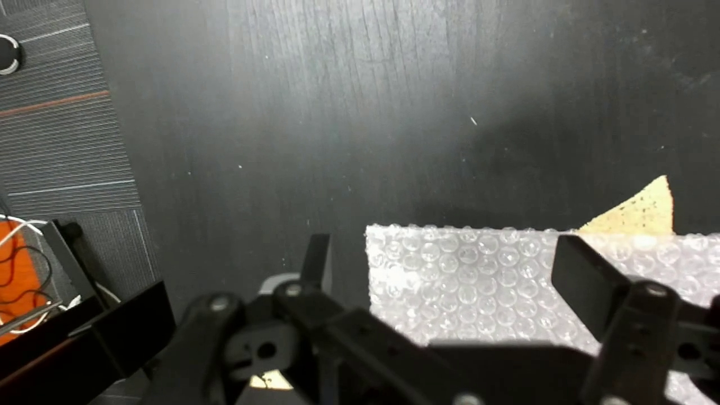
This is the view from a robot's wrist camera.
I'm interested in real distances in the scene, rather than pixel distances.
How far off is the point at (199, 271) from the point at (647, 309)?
10.5 inches
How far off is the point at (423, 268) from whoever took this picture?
9.8 inches
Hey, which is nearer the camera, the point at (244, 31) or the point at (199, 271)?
The point at (244, 31)
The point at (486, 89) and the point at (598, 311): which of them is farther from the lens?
The point at (486, 89)
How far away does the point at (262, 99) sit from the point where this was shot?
9.8 inches
